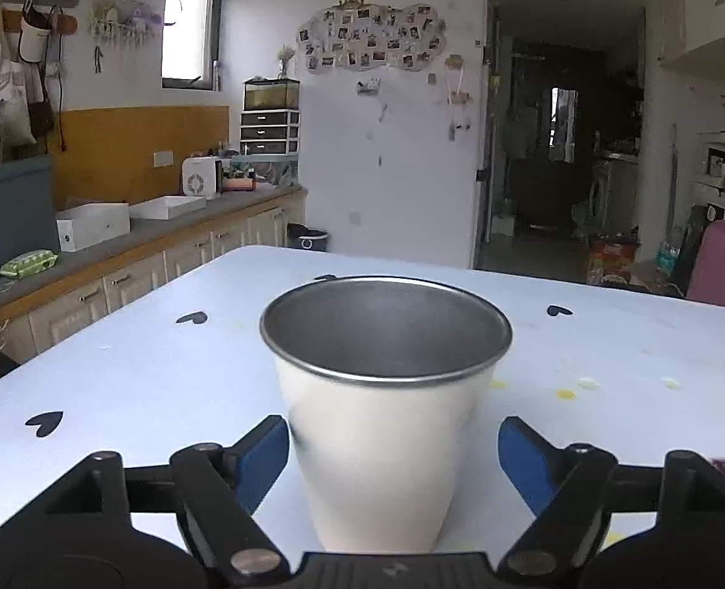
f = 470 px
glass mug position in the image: not in frame
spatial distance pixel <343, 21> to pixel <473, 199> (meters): 1.4
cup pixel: <386, 410>
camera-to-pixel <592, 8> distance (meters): 2.5
